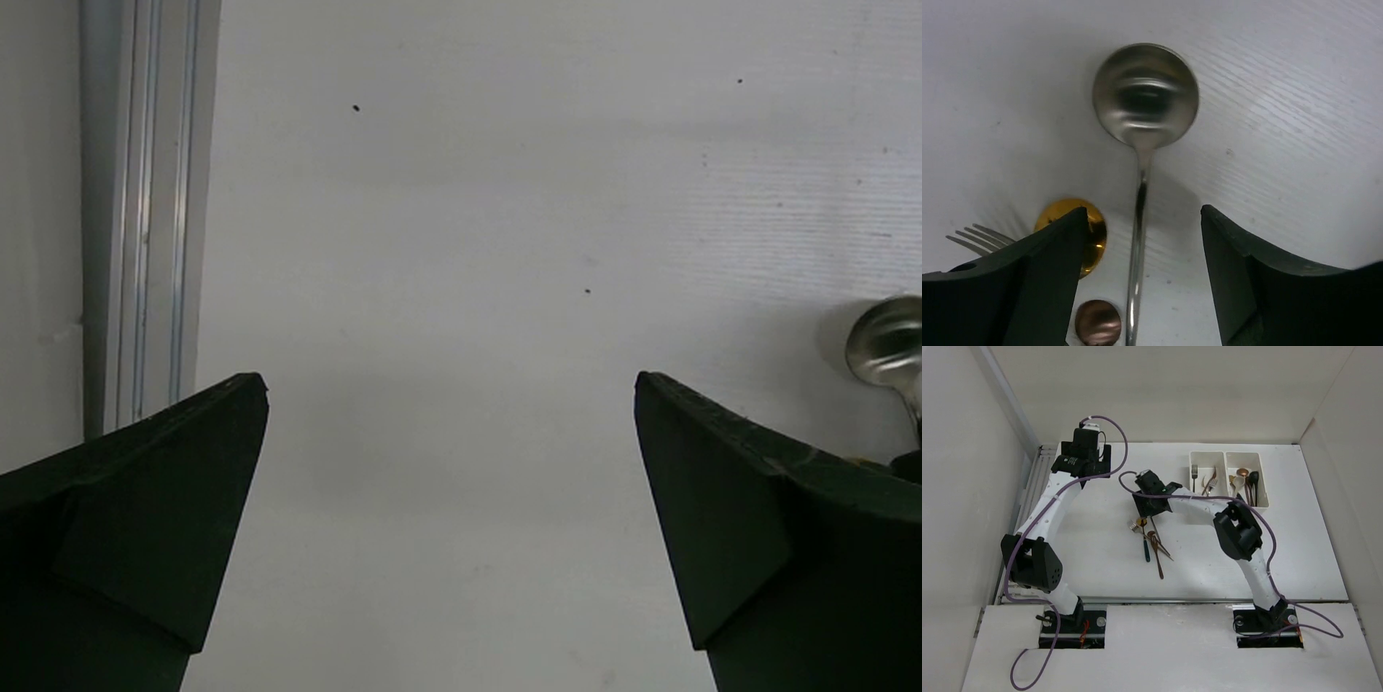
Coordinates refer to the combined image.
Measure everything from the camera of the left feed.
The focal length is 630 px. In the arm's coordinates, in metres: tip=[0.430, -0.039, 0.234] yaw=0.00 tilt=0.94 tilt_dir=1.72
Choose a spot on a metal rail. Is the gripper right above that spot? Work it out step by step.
Metal rail: at (139, 166)
Spot straight below the gripper: (536, 358)
Gap right in the image ≈ -0.276 m
Gap up in the image ≈ 0.132 m
Image right, in the arm's axes = (cos(yaw), sin(yaw)) = (cos(0.00), sin(0.00)) = (1.000, 0.000)
Image up, in the arm's axes = (-sin(yaw), cos(yaw)) = (0.000, 1.000)
Move = gap right × image right + gap up × image up = -0.276 × (1.000, 0.000) + 0.132 × (0.000, 1.000) = (-0.276, 0.132) m
Target = tip + move = (0.430, -0.039) + (-0.276, 0.132) = (0.154, 0.093) m
Distance to move = √((-0.276)² + 0.132²) = 0.306 m
Lined up (within 0.02 m)? 0.306 ≥ 0.02, so no
